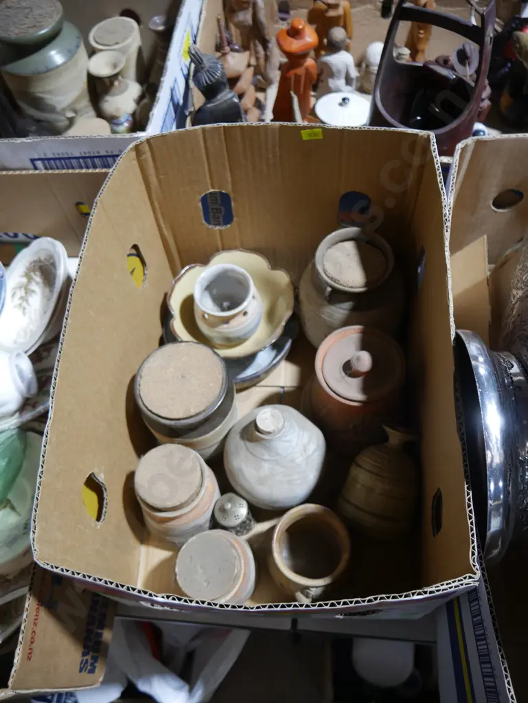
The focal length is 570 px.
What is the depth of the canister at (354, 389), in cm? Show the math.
Opposite edges: (354, 325), (354, 453)
Actual span ~ 17.0 cm
Apparent span = 453 - 325 = 128 px
Depth = focal length * actual span / apparent span = 570 * 17.0 / 128 = 75.7 cm
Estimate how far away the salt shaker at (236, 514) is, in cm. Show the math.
Opposite edges: (234, 492), (234, 533)
Actual span ~ 5.2 cm
Apparent span = 533 - 492 = 41 px
Depth = focal length * actual span / apparent span = 570 * 5.2 / 41 = 72.3 cm
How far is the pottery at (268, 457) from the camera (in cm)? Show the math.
Opposite edges: (274, 404), (274, 510)
Actual span ~ 13.3 cm
Apparent span = 510 - 404 = 106 px
Depth = focal length * actual span / apparent span = 570 * 13.3 / 106 = 71.5 cm
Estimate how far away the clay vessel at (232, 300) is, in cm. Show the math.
Opposite edges: (227, 263), (227, 346)
Actual span ~ 12.1 cm
Apparent span = 346 - 263 = 83 px
Depth = focal length * actual span / apparent span = 570 * 12.1 / 83 = 83.1 cm
